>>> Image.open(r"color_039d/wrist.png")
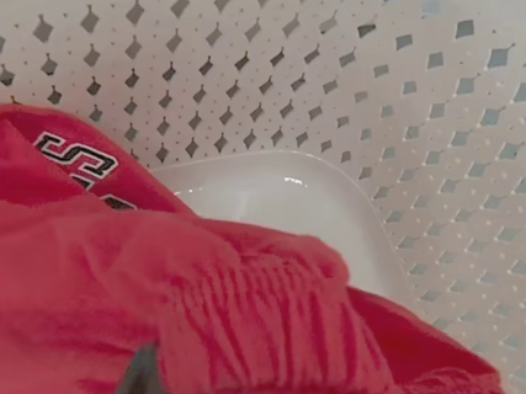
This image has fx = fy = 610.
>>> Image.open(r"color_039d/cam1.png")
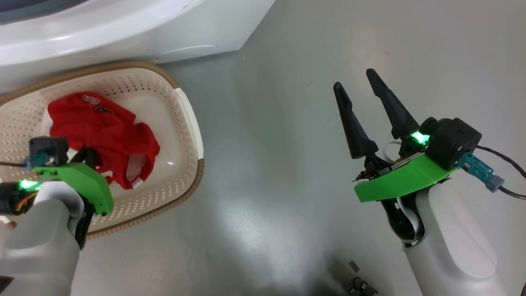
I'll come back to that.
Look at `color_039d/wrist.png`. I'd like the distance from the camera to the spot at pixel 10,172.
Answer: 148 millimetres.
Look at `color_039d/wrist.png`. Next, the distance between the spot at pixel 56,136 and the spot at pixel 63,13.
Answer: 34 millimetres.
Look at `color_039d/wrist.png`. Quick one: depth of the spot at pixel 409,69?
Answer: 181 millimetres.
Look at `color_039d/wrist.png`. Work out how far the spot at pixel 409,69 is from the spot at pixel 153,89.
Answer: 76 millimetres.
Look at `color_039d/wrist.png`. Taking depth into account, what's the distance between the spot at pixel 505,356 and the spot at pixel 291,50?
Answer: 113 millimetres.
